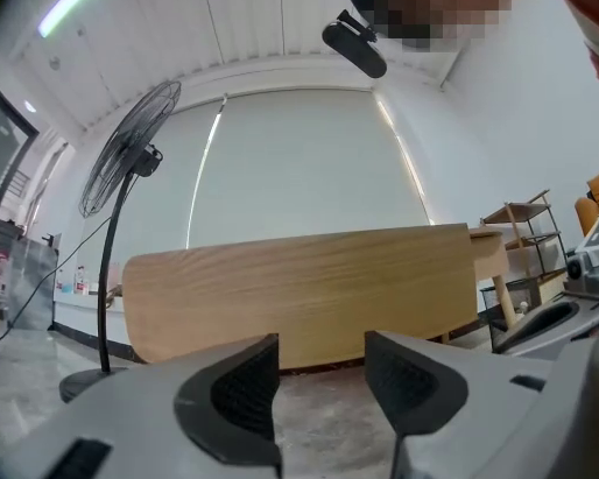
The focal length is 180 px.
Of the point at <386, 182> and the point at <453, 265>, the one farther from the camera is the point at <386, 182>.
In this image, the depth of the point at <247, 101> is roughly 1.68 m.
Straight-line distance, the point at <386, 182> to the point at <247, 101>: 1.71 m.
